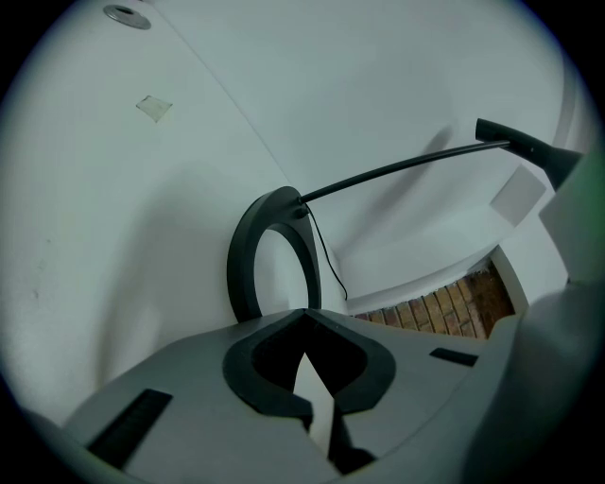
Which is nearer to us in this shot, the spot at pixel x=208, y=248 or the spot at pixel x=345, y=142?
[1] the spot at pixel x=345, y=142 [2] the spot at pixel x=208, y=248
2

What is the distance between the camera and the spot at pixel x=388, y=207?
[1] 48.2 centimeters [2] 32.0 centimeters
2

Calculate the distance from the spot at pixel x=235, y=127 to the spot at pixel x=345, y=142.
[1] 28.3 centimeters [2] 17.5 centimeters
2

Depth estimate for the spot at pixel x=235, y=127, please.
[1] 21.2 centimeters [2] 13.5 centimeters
2

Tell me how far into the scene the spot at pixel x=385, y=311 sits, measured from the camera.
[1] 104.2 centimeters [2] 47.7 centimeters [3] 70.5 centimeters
2

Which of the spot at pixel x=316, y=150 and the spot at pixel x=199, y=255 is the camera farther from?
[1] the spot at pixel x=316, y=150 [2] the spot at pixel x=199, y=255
1

